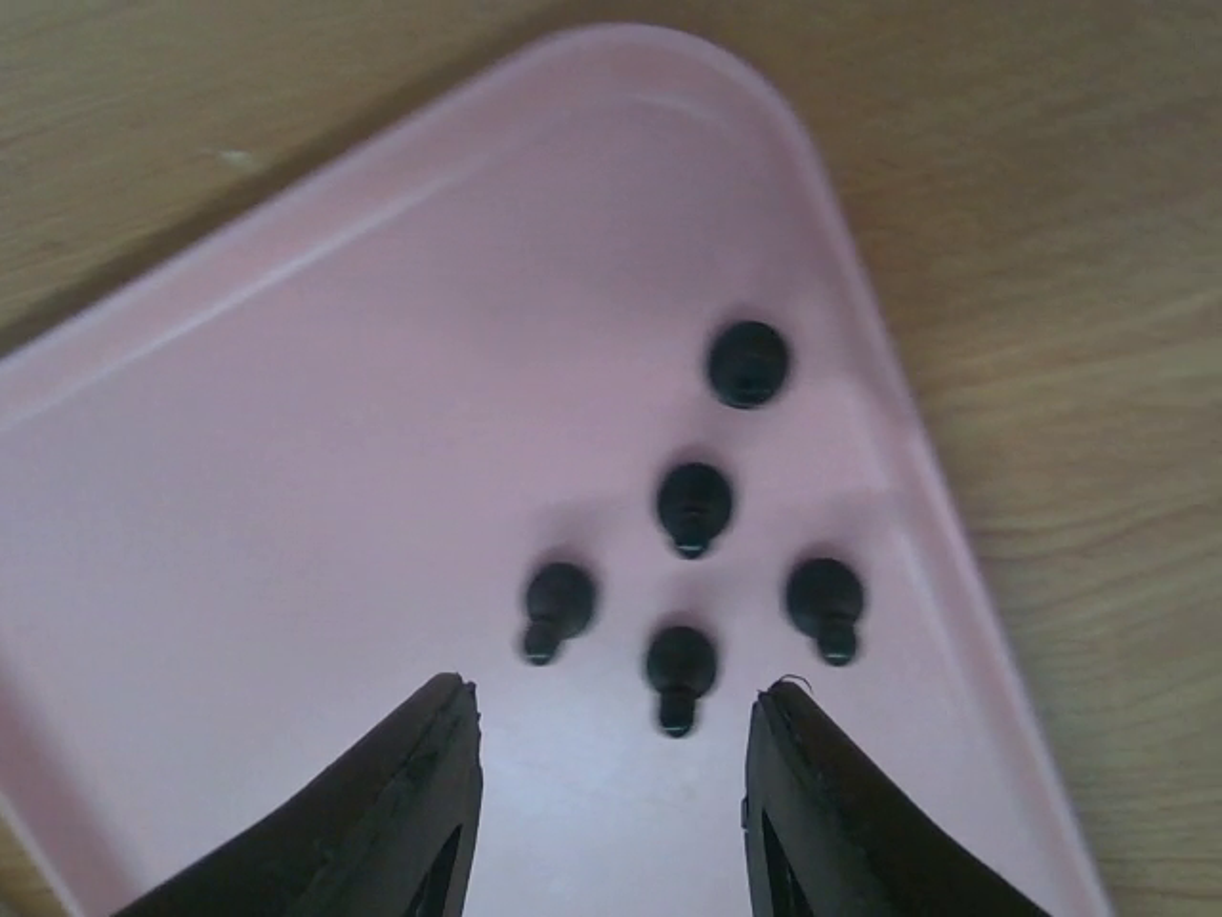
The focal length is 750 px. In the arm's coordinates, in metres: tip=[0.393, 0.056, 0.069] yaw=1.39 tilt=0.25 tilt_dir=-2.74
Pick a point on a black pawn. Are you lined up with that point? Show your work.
Black pawn: pixel (680, 663)
Going straight down, the gripper lands at: (661, 561)
Gap right in the picture: about 0.004 m
Gap up in the picture: about -0.019 m
Picture right, in the arm's axes = (cos(yaw), sin(yaw)) = (cos(1.39), sin(1.39)) = (0.180, 0.984)
Picture up, in the arm's axes = (-sin(yaw), cos(yaw)) = (-0.984, 0.180)
Move = gap right * picture right + gap up * picture up = 0.004 * (0.180, 0.984) + (-0.019) * (-0.984, 0.180) = (0.019, 0.001) m
Target = tip + move = (0.393, 0.056) + (0.019, 0.001) = (0.412, 0.057) m
Distance to move = sqrt(0.019^2 + 0.001^2) = 0.019 m
Lined up (within 0.02 m)? 0.019 < 0.02, so yes
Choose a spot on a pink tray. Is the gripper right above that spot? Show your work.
Pink tray: pixel (294, 467)
Going straight down, the gripper lands at: (661, 561)
Gap right in the picture: about -0.076 m
Gap up in the picture: about 0.017 m
Picture right, in the arm's axes = (cos(yaw), sin(yaw)) = (cos(1.39), sin(1.39)) = (0.180, 0.984)
Picture up, in the arm's axes = (-sin(yaw), cos(yaw)) = (-0.984, 0.180)
Move = gap right * picture right + gap up * picture up = -0.076 * (0.180, 0.984) + 0.017 * (-0.984, 0.180) = (-0.030, -0.072) m
Target = tip + move = (0.393, 0.056) + (-0.030, -0.072) = (0.363, -0.016) m
Distance to move = sqrt((-0.030)^2 + (-0.072)^2) = 0.078 m
Lined up (within 0.02 m)? 0.078 >= 0.02, so no
